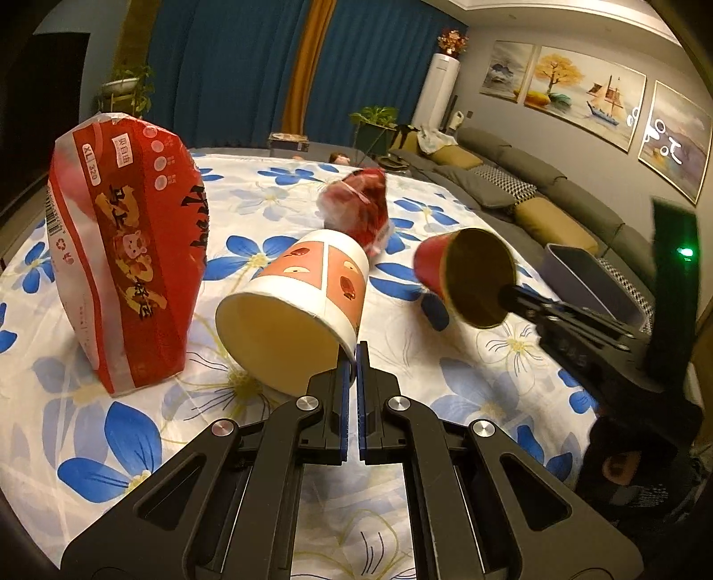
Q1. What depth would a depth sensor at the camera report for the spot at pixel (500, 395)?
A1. 0.18 meters

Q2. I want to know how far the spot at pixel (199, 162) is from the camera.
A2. 0.38 meters

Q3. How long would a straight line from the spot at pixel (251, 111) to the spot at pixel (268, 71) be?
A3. 0.50 meters

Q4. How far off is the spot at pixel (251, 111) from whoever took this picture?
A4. 2.38 meters

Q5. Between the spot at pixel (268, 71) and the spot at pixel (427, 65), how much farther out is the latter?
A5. 0.33 meters

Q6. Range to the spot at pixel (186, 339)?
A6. 0.13 meters

